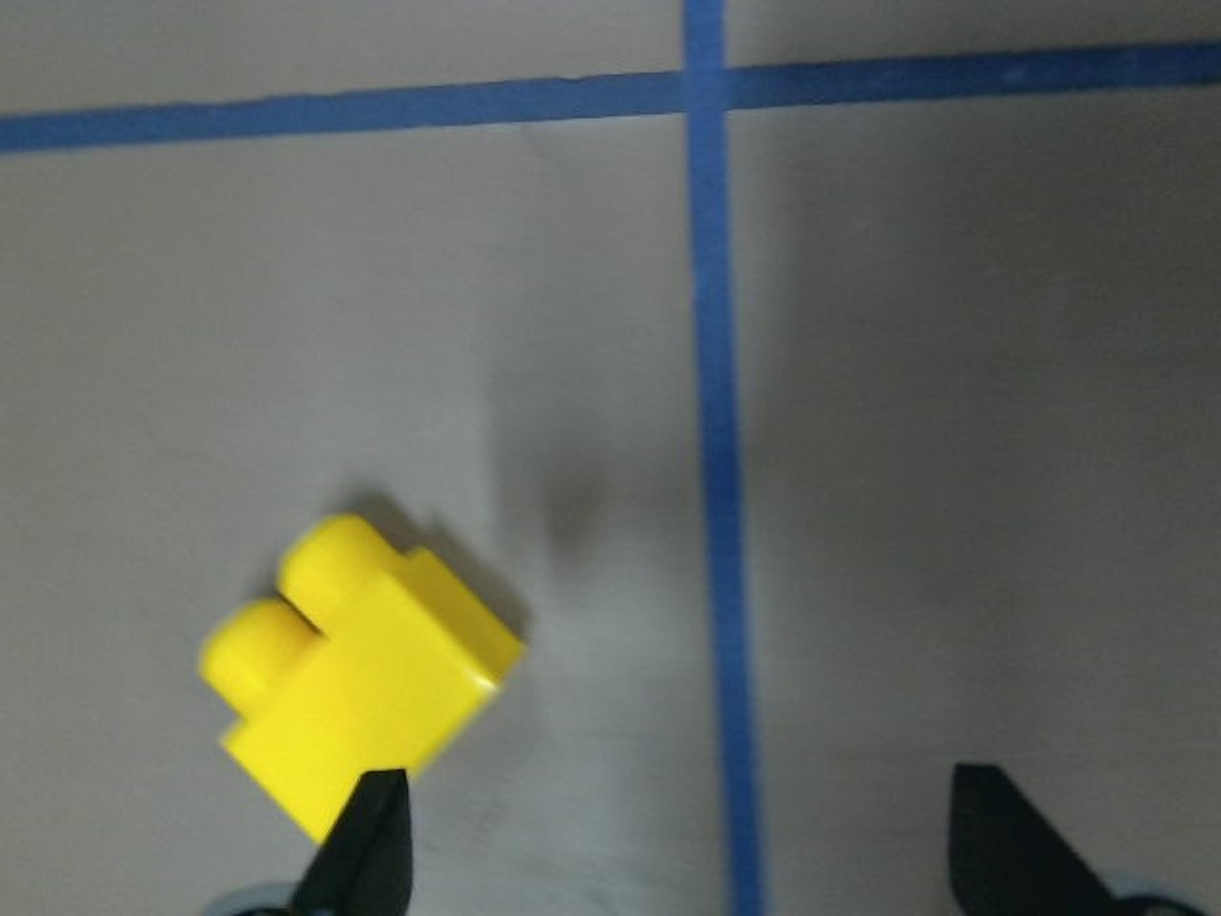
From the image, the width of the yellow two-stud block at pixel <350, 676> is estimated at 6.7 cm.
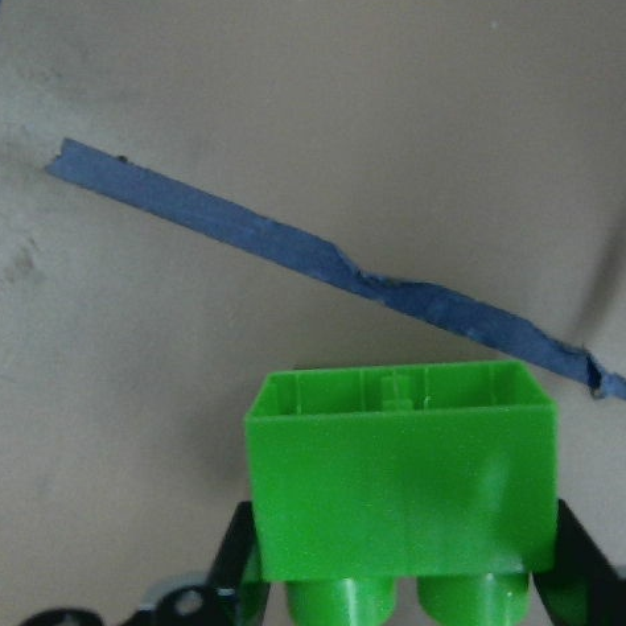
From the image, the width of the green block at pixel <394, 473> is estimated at 6.3 cm.
